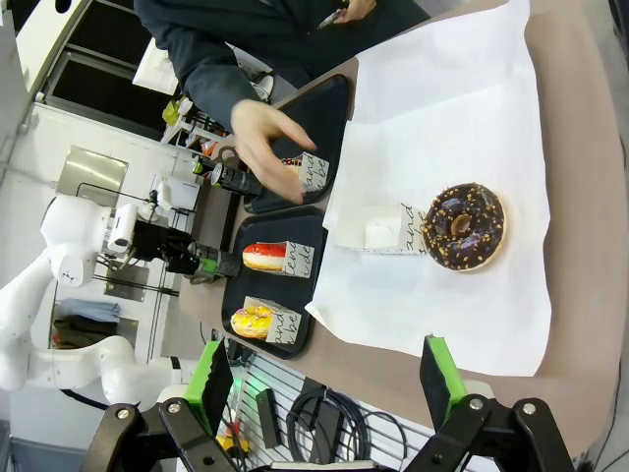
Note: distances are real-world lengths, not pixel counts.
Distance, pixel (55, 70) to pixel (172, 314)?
Approximately 327.1 cm.
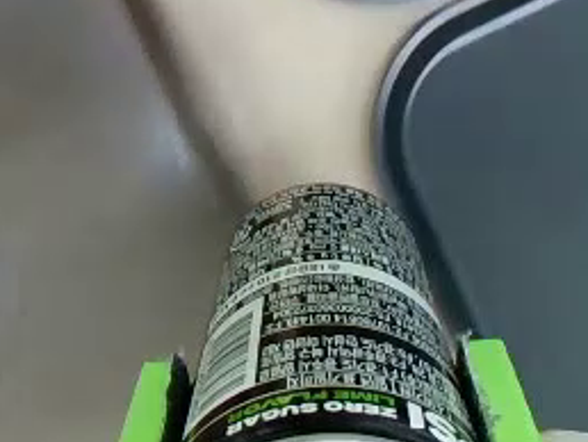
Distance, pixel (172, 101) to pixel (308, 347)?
Approximately 22.8 cm.
